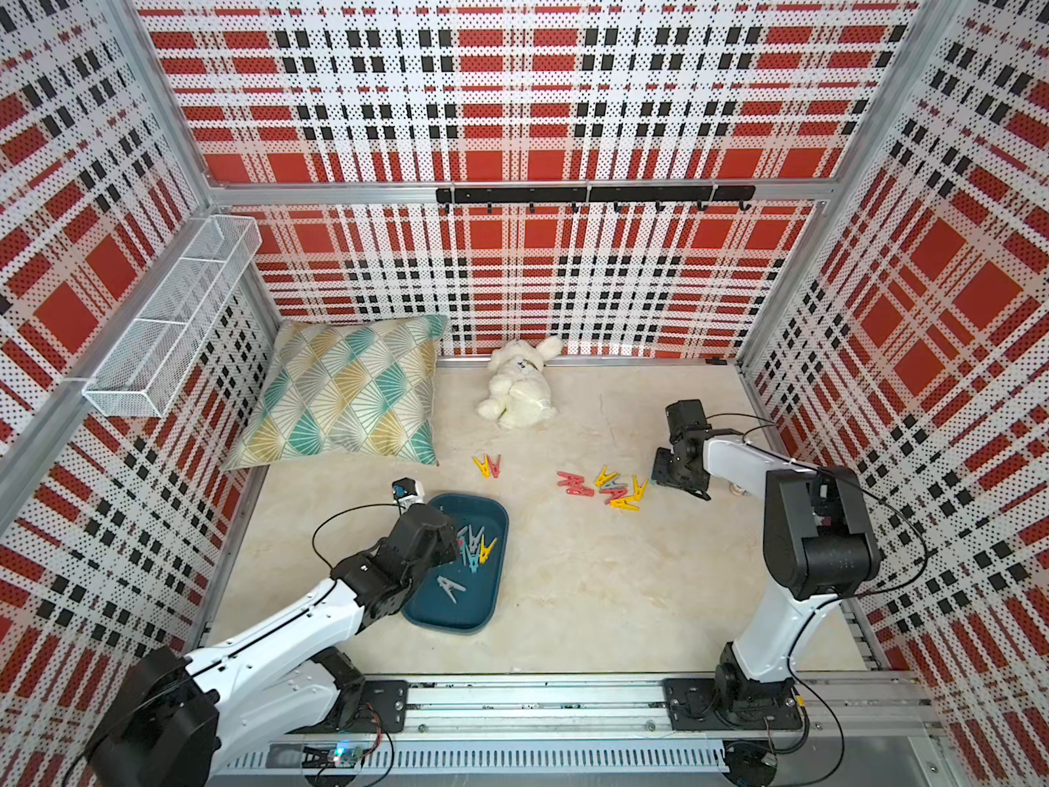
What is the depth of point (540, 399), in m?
1.048
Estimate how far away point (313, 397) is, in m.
0.951
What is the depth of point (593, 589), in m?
0.871
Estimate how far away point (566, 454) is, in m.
1.063
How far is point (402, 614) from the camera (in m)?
0.784
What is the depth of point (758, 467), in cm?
59.5
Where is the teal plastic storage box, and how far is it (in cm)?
(467, 597), 86.1 cm
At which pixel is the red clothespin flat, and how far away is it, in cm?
(575, 483), 100.5 cm
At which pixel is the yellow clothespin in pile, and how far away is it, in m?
(619, 502), 0.971 m
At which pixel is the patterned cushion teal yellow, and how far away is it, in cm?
(353, 387), 95.8 cm
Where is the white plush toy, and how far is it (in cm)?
(518, 397), 104.6 cm
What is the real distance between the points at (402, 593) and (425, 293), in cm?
73.7
